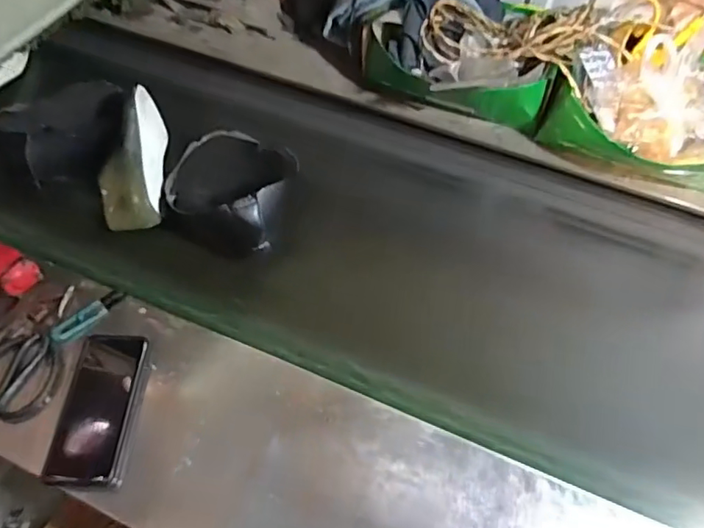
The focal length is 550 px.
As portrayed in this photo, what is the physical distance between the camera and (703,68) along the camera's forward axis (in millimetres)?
869

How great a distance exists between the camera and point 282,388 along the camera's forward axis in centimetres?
65.8

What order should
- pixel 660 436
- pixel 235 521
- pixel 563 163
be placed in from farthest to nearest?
pixel 660 436
pixel 563 163
pixel 235 521

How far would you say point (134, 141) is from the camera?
79.7cm

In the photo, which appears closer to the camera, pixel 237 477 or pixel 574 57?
pixel 237 477

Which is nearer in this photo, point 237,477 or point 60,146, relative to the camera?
point 237,477

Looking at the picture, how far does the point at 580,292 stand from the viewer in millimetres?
1030

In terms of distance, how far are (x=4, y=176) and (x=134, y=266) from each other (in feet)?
1.045

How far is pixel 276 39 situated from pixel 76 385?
0.709m

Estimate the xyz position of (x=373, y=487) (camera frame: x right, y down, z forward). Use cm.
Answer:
(2.3, 24.1, 60.4)

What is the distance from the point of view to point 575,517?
1.989 ft

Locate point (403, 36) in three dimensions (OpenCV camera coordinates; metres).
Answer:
(0.081, -0.360, 0.847)

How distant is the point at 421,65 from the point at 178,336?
55.2 centimetres

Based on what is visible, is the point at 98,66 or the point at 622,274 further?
the point at 98,66

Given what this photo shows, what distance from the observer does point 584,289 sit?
40.31 inches

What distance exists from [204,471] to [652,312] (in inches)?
32.26

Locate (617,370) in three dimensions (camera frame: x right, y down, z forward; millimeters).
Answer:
(500, 200, 1043)

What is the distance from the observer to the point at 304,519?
591mm

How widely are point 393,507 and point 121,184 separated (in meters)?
0.569

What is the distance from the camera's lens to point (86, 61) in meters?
1.110

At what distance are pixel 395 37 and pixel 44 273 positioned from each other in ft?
2.035

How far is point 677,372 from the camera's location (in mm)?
1010

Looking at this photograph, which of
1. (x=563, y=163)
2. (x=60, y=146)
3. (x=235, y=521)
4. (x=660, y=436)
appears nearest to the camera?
(x=235, y=521)
